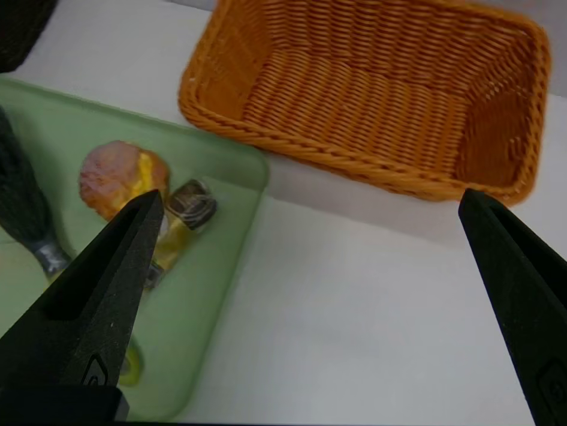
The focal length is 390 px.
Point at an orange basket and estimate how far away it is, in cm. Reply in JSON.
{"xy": [369, 101], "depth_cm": 40.5}
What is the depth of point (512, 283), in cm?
9.0
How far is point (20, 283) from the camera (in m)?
0.35
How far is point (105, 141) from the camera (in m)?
0.40
